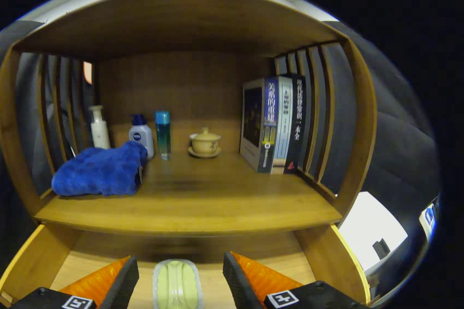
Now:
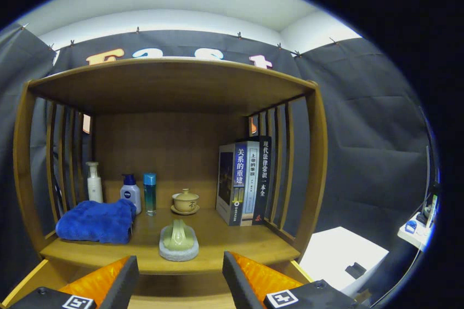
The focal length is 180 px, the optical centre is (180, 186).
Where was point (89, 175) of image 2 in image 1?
[92, 119]
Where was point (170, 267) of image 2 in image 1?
[186, 227]
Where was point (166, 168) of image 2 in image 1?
[182, 107]
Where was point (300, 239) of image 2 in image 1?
[344, 197]
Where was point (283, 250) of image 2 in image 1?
[323, 209]
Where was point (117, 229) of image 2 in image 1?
[121, 176]
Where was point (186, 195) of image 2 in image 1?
[206, 135]
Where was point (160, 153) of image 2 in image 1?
[174, 92]
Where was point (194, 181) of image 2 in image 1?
[215, 120]
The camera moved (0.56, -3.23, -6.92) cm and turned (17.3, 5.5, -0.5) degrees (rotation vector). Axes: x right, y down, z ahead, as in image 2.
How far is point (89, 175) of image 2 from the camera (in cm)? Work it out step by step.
Match in image 1: (92, 119)
Lens distortion: too large to triangulate
Estimated depth ≈ 46.8 cm
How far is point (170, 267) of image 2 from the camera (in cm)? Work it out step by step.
Match in image 1: (186, 227)
Lens distortion: too large to triangulate
Estimated depth ≈ 26.2 cm
